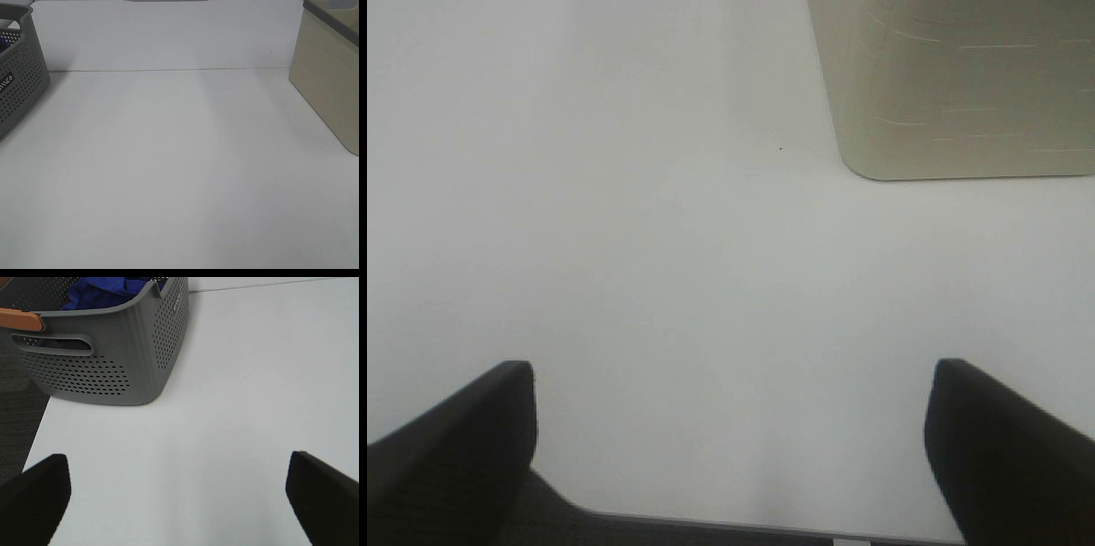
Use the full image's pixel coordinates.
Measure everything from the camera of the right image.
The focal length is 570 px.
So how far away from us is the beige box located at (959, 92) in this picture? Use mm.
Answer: It's about 350 millimeters away.
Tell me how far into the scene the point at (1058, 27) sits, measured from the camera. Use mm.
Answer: Around 311 millimeters.
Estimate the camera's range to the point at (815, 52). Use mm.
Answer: About 502 millimeters.
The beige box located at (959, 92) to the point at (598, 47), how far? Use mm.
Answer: About 310 millimeters, straight-line.
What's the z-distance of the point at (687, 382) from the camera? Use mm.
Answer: The camera is 340 millimeters from the point at (687, 382).
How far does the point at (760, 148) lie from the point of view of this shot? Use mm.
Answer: About 442 millimeters from the camera.
